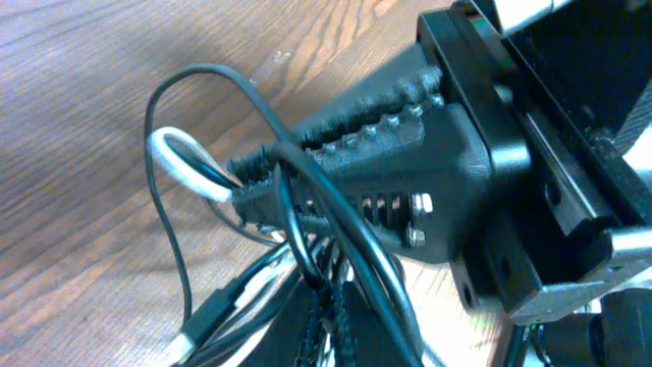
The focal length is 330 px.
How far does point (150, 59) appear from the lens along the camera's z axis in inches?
13.64

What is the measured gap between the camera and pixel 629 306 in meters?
0.311

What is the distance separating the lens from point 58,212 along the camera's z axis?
26.7cm

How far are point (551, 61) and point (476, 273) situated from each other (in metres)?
0.071

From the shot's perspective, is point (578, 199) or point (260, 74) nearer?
point (578, 199)

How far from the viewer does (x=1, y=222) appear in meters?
0.251

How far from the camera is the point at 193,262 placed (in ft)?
0.960

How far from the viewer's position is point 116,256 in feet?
0.891

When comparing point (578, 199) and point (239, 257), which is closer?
point (578, 199)

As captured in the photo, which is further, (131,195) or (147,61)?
(147,61)

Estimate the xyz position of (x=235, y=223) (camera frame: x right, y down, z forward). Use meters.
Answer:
(-0.090, 0.038, 0.320)

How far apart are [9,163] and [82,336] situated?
15.2 centimetres

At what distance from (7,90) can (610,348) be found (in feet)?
1.970

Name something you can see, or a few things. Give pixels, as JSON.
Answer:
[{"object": "plug", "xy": [209, 313]}]

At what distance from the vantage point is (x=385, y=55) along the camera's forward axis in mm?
495

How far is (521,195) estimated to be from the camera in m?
0.093

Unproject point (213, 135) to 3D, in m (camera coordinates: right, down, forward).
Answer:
(-0.120, -0.051, 0.344)

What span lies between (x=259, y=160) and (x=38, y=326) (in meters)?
0.248
